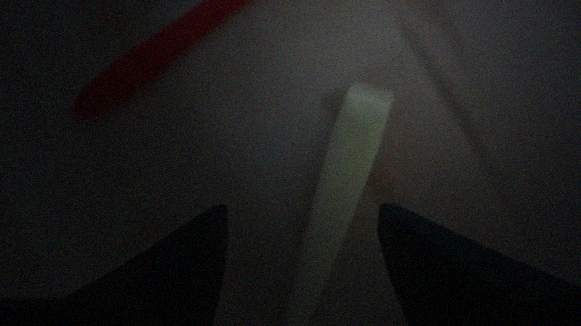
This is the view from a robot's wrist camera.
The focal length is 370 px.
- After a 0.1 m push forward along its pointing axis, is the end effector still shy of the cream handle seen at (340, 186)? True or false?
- False.
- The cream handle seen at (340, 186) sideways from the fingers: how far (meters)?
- Right 0.015 m.
